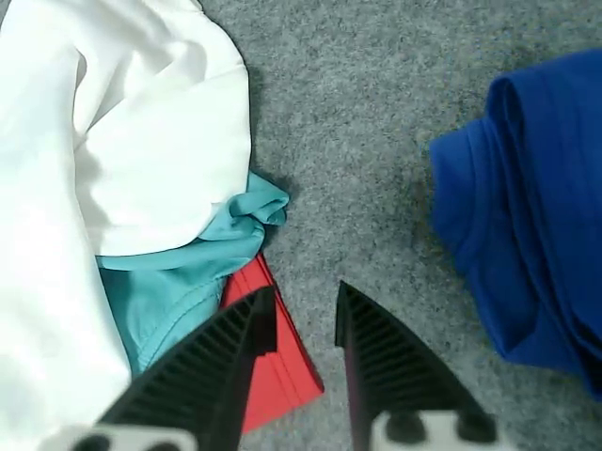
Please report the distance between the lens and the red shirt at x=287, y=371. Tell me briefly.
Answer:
About 216 millimeters from the camera.
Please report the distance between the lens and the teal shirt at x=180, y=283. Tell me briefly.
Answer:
About 224 millimeters from the camera.
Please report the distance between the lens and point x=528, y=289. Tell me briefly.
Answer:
About 184 millimeters from the camera.
